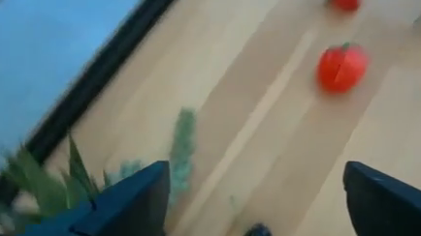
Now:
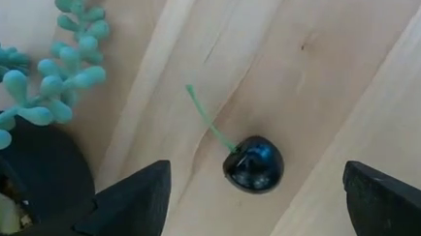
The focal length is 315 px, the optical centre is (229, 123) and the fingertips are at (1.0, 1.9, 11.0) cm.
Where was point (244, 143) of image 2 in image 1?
[254, 226]
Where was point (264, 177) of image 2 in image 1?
out of view
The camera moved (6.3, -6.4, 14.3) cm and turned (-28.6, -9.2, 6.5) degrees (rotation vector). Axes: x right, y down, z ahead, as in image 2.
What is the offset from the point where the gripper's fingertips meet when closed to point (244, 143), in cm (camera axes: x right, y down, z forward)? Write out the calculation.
In image 1: (254, 226)
Lens distortion: small
Without the rotation = (254, 226) rotated by (28.6, 9.2, -6.5) degrees = (308, 59)
Disparity in y = 59 − 143 = -84 px
Pixels from centre = 59 − 123 = -64 px
Depth = (focal length × move down − pixels from centre × move ahead) / disparity = (315 × (-6.4) − (-64) × 14.3) / (-84) = (-2016 − (-915.2)) / (-84) = -1100.8 / (-84) = 13.1 cm
Right of the camera = (x − centre x) × depth / focal length = (244 − 229) × 13.1 / 315 = 0.6 cm
Down from the camera = (y − centre y) × depth / focal length = (143 − 123) × 13.1 / 315 = 0.8 cm
Offset = (right, down, depth) − fingertips = (0.6, 0.8, 13.1) − (1.0, 1.9, 11.0) = (-0.4, -1.1, 2.1) cm
Between the fingers? no
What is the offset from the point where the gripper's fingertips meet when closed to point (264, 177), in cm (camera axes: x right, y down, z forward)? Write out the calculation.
In image 1: out of view, so can't triangulate
Depth ≈ 12.7 cm
Right of the camera = (x − centre x) × depth / focal length = (264 − 229) × 12.7 / 315 = 1.4 cm
Down from the camera = (y − centre y) × depth / focal length = (177 − 123) × 12.7 / 315 = 2.2 cm
Offset = (right, down, depth) − fingertips = (1.4, 2.2, 12.7) − (1.0, 1.9, 11.0) = (0.4, 0.3, 1.7) cm
Between the fingers? no
